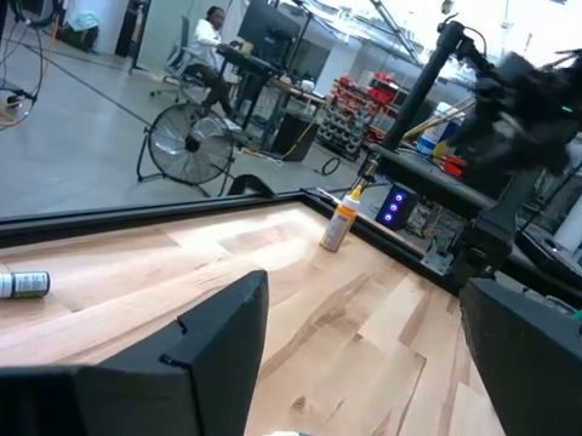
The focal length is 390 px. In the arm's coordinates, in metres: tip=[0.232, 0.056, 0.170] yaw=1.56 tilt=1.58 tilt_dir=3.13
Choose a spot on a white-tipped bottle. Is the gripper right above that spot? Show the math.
White-tipped bottle: pixel (16, 285)
Where the gripper would land: below the picture
Offset right in the picture: about -0.192 m
Offset up in the picture: about 0.165 m
Picture right, in the arm's axes = (cos(yaw), sin(yaw)) = (cos(1.56), sin(1.56)) = (0.011, 1.000)
Picture up, in the arm's axes = (-sin(yaw), cos(yaw)) = (-1.000, 0.011)
Move = offset right * picture right + offset up * picture up = -0.192 * (0.011, 1.000) + 0.165 * (-1.000, 0.011) = (-0.167, -0.190) m
Goal = tip + move = (0.232, 0.056) + (-0.167, -0.190) = (0.065, -0.134) m
Distance to move = sqrt((-0.167)^2 + (-0.190)^2) = 0.253 m
Lined up (within 0.02 m)? 0.253 >= 0.02, so no
